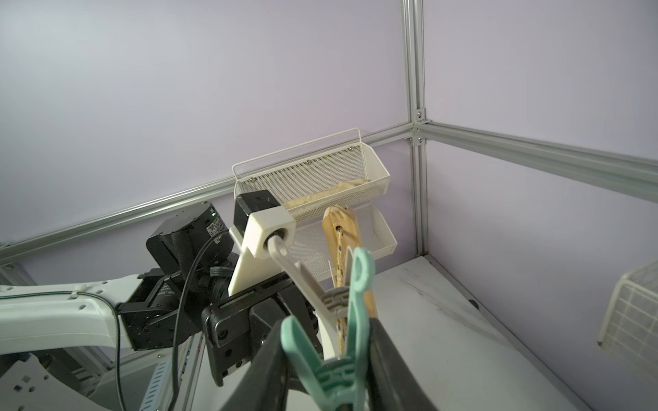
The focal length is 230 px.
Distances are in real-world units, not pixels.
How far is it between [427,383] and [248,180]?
0.555 m

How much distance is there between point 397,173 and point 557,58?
391mm

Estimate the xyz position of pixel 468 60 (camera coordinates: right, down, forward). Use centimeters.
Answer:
(26.7, -24.2, 42.8)

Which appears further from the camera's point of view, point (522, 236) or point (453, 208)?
point (453, 208)

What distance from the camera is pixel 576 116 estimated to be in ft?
0.978

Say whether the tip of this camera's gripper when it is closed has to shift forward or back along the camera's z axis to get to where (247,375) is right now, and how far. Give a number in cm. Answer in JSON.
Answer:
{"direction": "back", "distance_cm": 2.8}

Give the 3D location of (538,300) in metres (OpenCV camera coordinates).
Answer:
(0.397, 0.174, 0.428)

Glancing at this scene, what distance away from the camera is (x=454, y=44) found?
1.465 feet

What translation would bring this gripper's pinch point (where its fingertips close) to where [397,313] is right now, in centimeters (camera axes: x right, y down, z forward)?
(18.8, 22.5, 50.8)

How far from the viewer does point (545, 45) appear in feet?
1.013

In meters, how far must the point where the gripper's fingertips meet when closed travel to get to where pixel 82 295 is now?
0.325

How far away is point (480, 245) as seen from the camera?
53.1 centimetres

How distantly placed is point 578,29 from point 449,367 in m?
0.553

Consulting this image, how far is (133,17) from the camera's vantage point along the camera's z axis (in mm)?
417

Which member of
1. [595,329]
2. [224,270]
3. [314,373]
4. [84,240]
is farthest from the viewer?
[84,240]

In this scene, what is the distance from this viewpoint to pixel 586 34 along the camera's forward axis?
268 mm

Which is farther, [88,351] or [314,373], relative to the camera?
[88,351]

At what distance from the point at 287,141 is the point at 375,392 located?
1.748 feet

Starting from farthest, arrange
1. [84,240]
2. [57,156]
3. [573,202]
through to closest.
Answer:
[84,240] → [57,156] → [573,202]

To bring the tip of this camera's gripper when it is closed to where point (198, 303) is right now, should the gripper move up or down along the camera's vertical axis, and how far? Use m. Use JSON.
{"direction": "down", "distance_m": 0.054}

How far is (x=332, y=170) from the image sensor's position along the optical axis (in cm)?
58.3

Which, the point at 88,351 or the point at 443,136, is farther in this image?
the point at 88,351

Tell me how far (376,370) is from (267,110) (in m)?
0.534

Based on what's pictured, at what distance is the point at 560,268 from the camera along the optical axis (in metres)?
0.375

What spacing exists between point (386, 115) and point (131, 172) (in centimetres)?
60.9

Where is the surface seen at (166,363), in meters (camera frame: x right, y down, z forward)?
(-0.439, 0.420, 0.635)

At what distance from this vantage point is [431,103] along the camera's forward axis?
0.558 m
